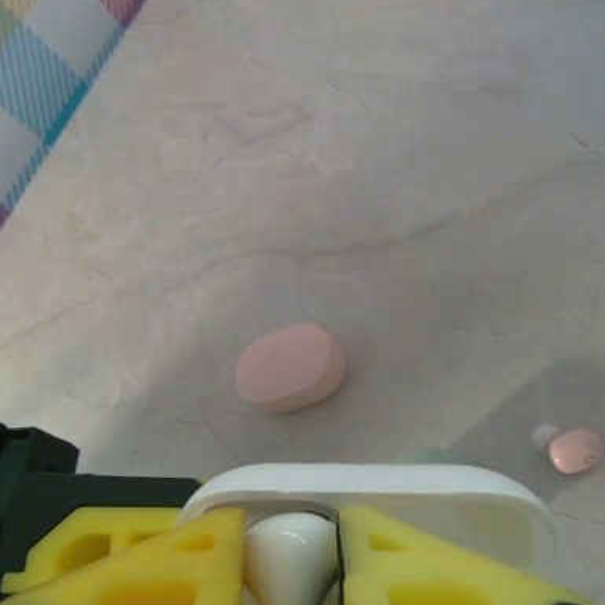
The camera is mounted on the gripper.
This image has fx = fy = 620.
Q1. Which side should I shove the pink earbud located at (572,448) from, right or left, so it slides out of the frame across the closer side edge?
A: left B: right
A1. A

Q2. If the pink earbud located at (572,448) must leave the photo by the nearest side, which way does it travel, left or right?
A: left B: right
A2. B

Q3. If you ran a tape measure from the lens to each object, which of the pink earbud located at (572,448) or the white earbud located at (289,601) would give the larger reading?
A: the white earbud B: the pink earbud
A3. B

